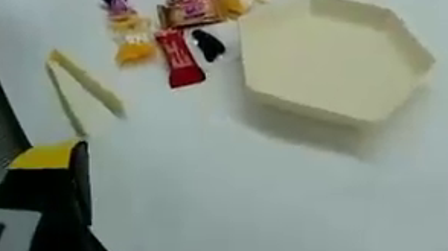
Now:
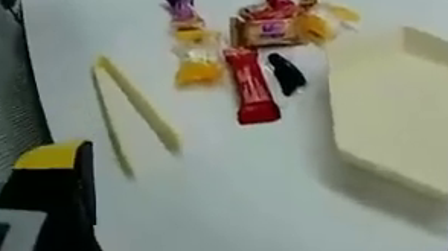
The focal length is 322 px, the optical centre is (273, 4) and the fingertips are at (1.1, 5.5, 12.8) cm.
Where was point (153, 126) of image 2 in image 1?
[101, 99]
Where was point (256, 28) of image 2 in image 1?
[180, 10]
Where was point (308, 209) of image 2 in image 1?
[235, 147]
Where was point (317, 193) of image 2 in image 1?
[242, 134]
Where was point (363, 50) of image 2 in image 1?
[271, 17]
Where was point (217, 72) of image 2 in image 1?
[149, 49]
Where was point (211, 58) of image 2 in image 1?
[143, 39]
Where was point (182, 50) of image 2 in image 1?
[119, 38]
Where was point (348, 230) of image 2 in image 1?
[271, 161]
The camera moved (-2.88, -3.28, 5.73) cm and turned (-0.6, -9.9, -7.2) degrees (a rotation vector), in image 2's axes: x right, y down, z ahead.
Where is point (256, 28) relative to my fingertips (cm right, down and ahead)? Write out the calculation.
In image 1: (180, 10)
Lens distortion: small
Corrected for the turn = (180, 10) rotated by (0.6, 9.9, 7.2) degrees = (238, -1)
Disparity in y = -1 - 28 = -29 px
Pixels from centre = -1 - 4 = -5 px
Depth = (focal length · move down - pixels from centre · move ahead) / disparity = (322 · (-3.28) - (-5) · 5.73) / (-29) = (-1056.16 - (-28.65)) / (-29) = -1027.51 / (-29) = 35.4 cm
Right of the camera = (x - centre x) · depth / focal length = (256 - 273) · 35.4 / 322 = -1.9 cm
Down from the camera = (y - centre y) · depth / focal length = (28 - 4) · 35.4 / 322 = 2.6 cm
From the fingertips = (right, down, depth) - fingertips = (-1.9, 2.6, 35.4) - (1.1, 5.5, 12.8) = (-3.0, -2.9, 22.6) cm
Between the fingers? no
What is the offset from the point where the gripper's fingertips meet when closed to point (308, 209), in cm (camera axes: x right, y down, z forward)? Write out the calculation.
In image 1: (235, 147)
Lens distortion: too large to triangulate
Depth by eye ≈ 19.7 cm
Right of the camera ≈ 2.5 cm
Down from the camera ≈ 14.8 cm
From the fingertips = (right, down, depth) - fingertips = (2.5, 14.8, 19.7) - (1.1, 5.5, 12.8) = (1.4, 9.3, 6.9) cm
Between the fingers? no
